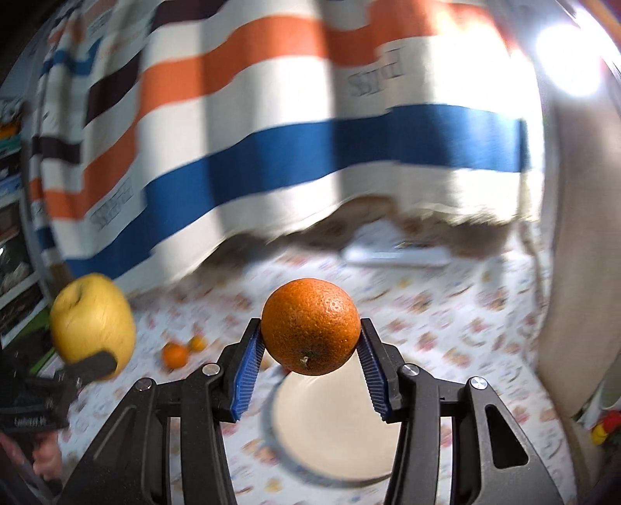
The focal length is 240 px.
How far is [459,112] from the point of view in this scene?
0.157 m

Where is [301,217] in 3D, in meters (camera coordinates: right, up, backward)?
(-0.009, 0.047, -0.248)

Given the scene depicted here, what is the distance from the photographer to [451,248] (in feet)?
0.987

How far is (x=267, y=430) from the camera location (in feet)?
0.751

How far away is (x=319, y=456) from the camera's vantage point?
0.187 metres

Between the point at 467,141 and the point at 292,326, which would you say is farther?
the point at 467,141

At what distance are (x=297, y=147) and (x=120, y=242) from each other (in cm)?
33.2

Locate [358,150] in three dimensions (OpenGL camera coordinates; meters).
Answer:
(0.064, 0.149, -0.290)

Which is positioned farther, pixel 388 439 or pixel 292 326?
pixel 388 439

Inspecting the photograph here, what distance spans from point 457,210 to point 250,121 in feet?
0.737

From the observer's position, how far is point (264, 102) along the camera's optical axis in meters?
0.196

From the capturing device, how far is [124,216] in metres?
0.291

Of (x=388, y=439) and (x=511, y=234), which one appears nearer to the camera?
(x=388, y=439)

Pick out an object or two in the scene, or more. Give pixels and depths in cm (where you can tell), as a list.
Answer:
- cream plate (330,439): 20.9 cm
- printed tablecloth (427,311): 31.4 cm
- bright lamp (571,58)

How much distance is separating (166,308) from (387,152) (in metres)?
0.467

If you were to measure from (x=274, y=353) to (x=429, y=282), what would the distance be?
0.261 metres

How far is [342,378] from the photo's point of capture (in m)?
0.290

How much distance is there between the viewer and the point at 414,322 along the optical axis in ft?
1.062
